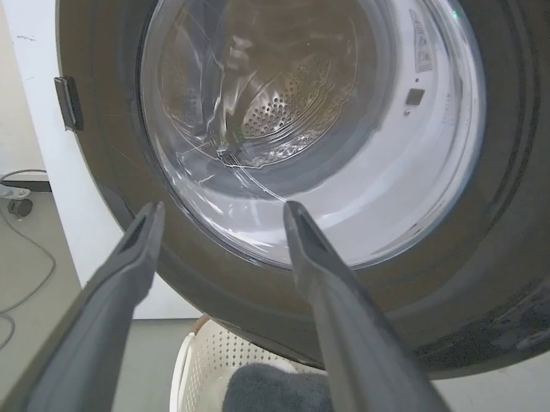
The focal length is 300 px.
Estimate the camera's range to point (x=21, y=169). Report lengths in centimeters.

85.2 cm

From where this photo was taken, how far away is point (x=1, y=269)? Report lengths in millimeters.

646 mm

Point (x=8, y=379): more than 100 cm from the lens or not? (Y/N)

N

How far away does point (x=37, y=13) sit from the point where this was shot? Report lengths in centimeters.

27.1 cm

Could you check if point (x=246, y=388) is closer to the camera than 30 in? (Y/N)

Y

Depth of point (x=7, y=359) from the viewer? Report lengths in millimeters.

490 mm

